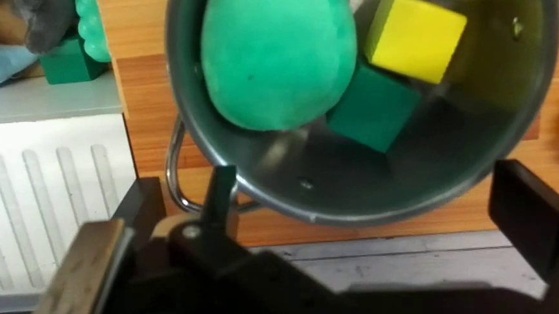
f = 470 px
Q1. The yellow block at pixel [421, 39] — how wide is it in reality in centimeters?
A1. about 3.6 centimetres

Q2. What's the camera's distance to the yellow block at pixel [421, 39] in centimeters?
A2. about 19.4 centimetres

